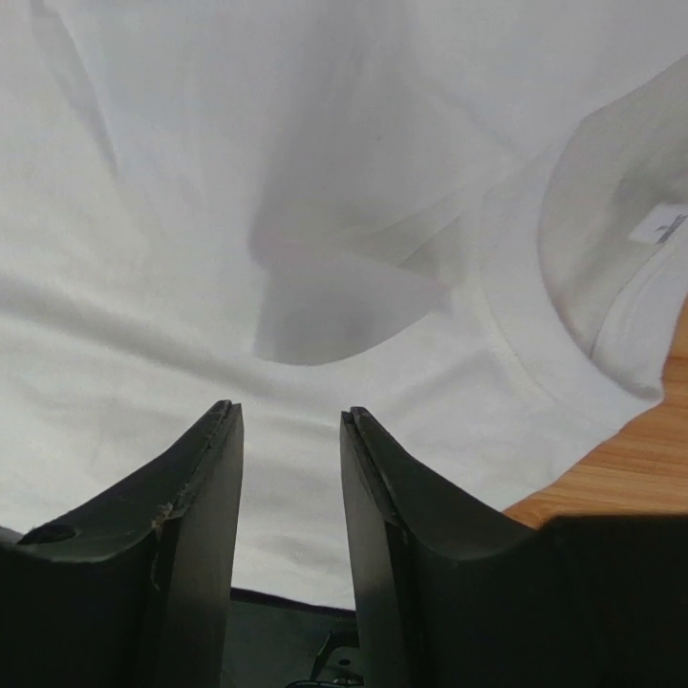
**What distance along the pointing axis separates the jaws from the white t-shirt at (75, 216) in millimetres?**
79 millimetres

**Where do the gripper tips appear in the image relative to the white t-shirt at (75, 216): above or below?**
below

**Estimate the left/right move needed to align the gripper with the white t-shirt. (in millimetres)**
71 millimetres left

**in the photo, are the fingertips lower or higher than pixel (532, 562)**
higher

